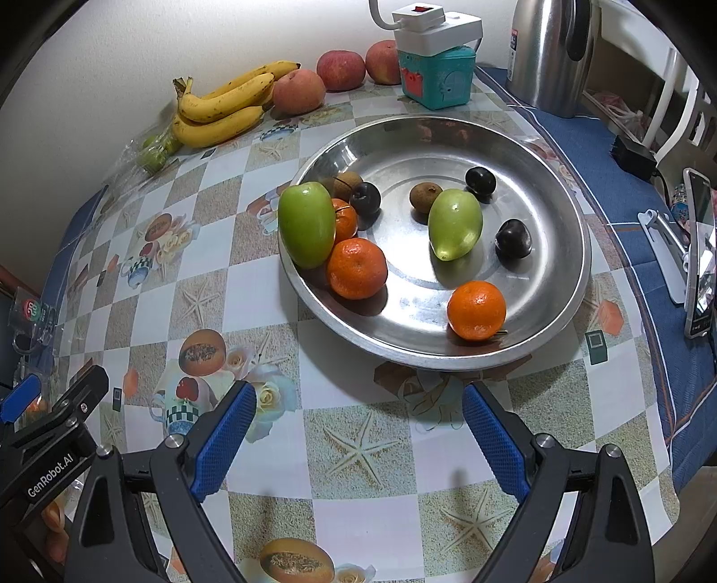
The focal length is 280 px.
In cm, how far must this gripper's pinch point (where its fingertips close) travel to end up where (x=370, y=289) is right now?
6.4

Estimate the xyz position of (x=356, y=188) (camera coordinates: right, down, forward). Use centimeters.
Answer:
(0.0, -9.3, 20.0)

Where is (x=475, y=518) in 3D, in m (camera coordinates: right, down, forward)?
(0.074, 0.131, 0.122)

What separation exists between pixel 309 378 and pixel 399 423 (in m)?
0.065

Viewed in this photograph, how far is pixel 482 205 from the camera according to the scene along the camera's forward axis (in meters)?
0.204

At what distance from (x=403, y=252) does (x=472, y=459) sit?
5.92 inches

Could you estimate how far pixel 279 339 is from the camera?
19.0 centimetres

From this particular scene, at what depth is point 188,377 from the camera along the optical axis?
19.0cm

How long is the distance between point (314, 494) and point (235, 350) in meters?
0.118

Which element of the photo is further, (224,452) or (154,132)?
(154,132)

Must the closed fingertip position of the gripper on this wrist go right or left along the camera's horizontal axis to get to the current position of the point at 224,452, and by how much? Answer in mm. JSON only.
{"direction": "left", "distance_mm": 46}

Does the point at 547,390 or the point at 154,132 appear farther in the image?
the point at 154,132

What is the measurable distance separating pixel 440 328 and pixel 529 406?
0.265ft

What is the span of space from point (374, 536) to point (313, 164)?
280mm

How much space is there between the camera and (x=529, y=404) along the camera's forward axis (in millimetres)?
144

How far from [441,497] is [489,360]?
0.090 metres

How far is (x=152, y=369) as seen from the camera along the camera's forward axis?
0.654ft

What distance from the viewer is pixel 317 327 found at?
189mm

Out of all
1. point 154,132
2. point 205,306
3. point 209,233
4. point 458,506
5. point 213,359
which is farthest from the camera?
point 154,132

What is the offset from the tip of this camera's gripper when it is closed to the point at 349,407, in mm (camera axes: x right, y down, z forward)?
(-6, 26, 36)

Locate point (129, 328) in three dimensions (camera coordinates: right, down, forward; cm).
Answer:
(-24.8, 2.2, 22.3)

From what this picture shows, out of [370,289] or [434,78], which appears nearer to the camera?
[370,289]

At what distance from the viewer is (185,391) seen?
0.185m

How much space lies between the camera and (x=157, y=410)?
7.15 inches

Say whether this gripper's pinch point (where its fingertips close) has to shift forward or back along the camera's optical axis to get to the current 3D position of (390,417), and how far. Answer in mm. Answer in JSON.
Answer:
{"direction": "forward", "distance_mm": 29}

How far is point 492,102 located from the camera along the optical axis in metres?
0.266

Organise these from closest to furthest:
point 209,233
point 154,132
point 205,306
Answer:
point 205,306 < point 209,233 < point 154,132
